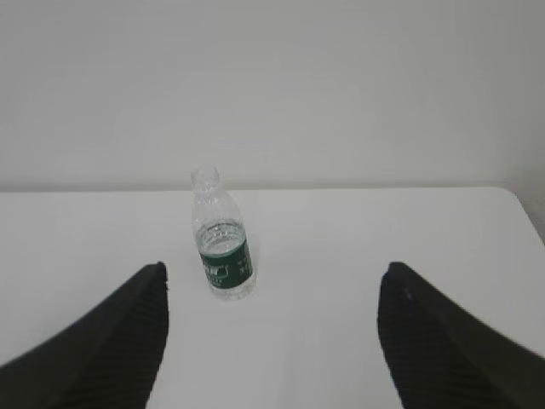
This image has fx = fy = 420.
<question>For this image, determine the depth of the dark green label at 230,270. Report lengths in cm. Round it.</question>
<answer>49 centimeters</answer>
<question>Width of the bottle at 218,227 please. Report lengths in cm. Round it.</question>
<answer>6 centimeters</answer>
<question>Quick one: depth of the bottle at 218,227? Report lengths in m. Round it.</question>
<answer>0.47 meters</answer>
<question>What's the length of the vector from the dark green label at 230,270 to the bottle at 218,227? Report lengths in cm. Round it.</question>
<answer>6 centimeters</answer>
